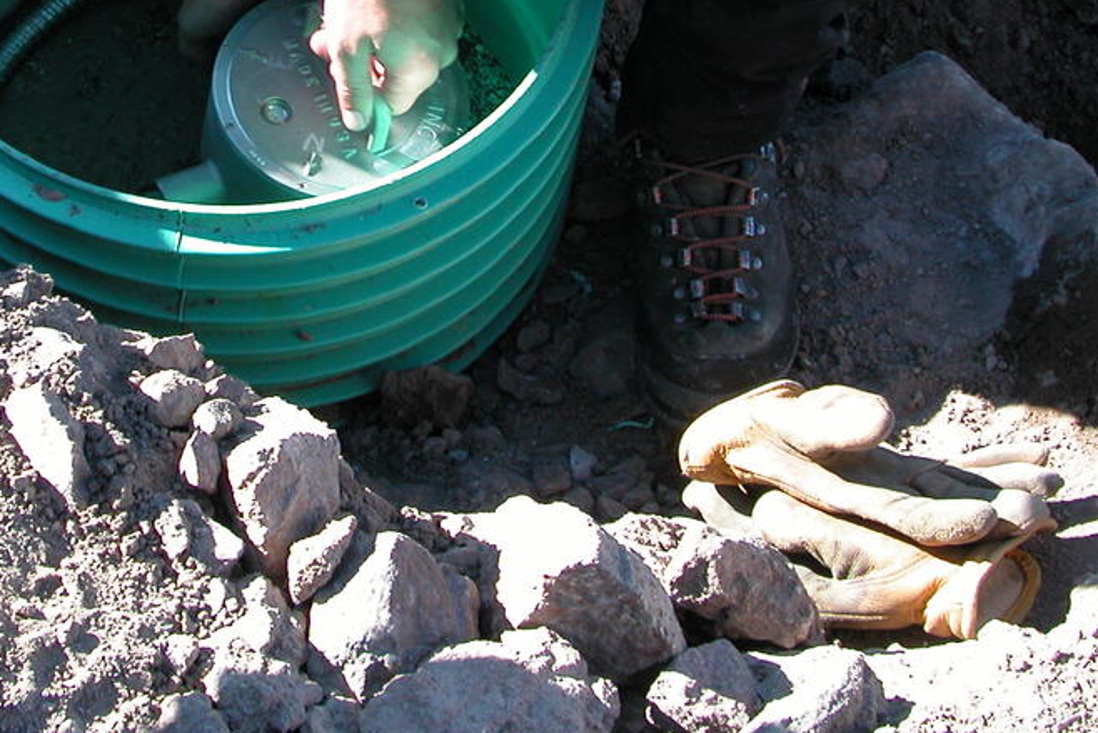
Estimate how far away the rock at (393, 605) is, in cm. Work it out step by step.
Edge pixels: (316, 656), (463, 576)
True size ≈ 10.0 cm
Size in the image = √((463 - 316)² + (656 - 576)²) = 167 px
Focal length ≈ 2250 px
Depth = focal length × true size / size in the image = 2250 × 10.0 / 167 = 134.7 cm
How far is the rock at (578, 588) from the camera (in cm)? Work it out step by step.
Edge pixels: (472, 531), (684, 641)
True size ≈ 15.6 cm
Size in the image = √((684 - 472)² + (641 - 531)²) = 239 px
Depth = focal length × true size / size in the image = 2250 × 15.6 / 239 = 146.9 cm
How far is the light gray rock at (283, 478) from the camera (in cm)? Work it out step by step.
Edge pixels: (280, 402), (280, 575)
True size ≈ 11.4 cm
Size in the image = 575 - 402 = 173 px
Depth = focal length × true size / size in the image = 2250 × 11.4 / 173 = 148.3 cm
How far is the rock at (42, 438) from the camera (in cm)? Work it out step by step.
Edge pixels: (15, 389), (88, 499)
True size ≈ 8.5 cm
Size in the image = √((88 - 15)² + (499 - 389)²) = 132 px
Depth = focal length × true size / size in the image = 2250 × 8.5 / 132 = 144.9 cm
